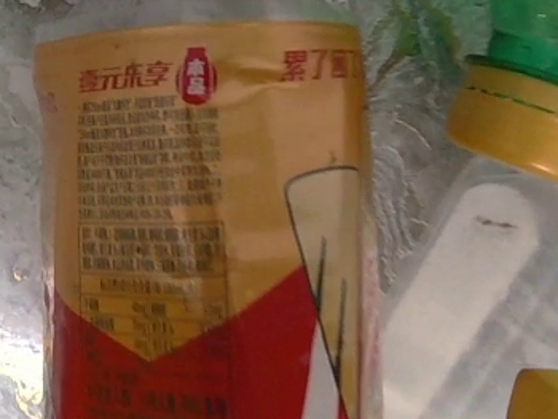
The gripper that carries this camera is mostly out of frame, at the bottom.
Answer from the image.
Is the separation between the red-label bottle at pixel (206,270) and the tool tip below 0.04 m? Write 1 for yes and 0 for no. 1
